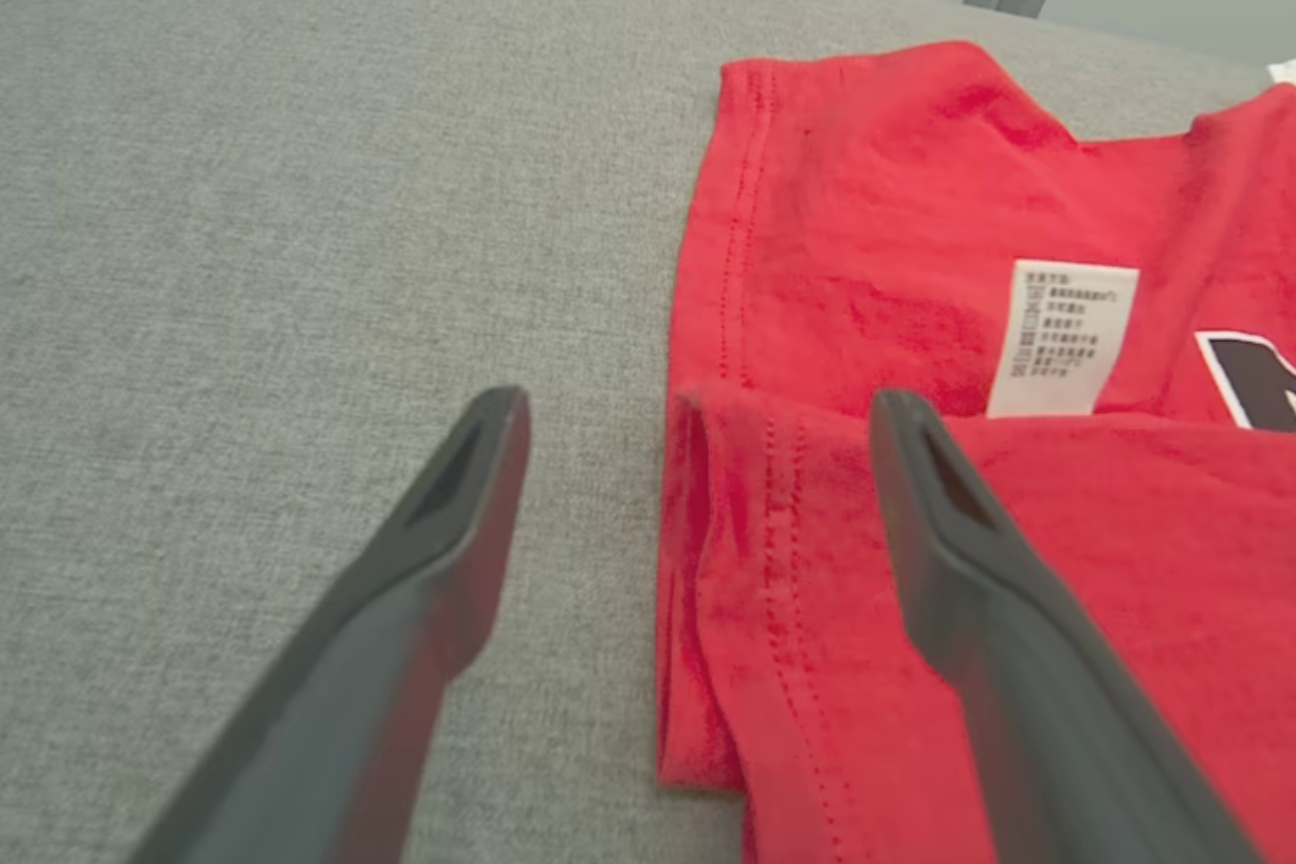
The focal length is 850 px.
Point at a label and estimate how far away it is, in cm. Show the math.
Pixel: (1060, 346)
Opposite edges: (1048, 414), (1078, 263)
Apparent size = √((1078 − 1048)² + (414 − 263)²) = 154 px
True size ≈ 3.1 cm
Depth = focal length × true size ÷ apparent size = 850 × 3.1 ÷ 154 = 17.1 cm
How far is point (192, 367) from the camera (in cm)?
17.5
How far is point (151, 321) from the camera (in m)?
0.181
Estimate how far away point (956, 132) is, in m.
0.252
